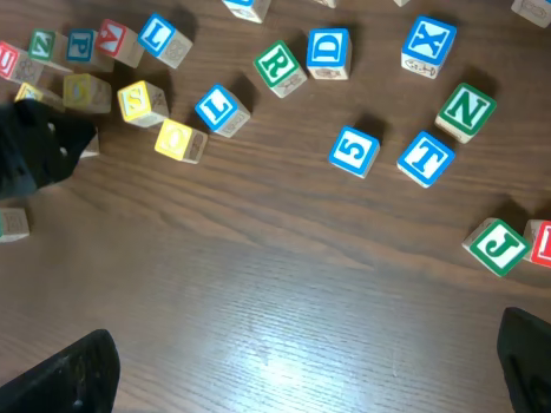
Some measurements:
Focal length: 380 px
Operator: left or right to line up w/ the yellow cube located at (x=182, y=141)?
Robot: left
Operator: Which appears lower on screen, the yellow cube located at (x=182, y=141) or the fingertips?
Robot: the fingertips
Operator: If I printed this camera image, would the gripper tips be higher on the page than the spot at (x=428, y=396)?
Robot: yes
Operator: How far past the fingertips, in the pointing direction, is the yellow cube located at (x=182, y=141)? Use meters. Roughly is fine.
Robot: 0.25 m
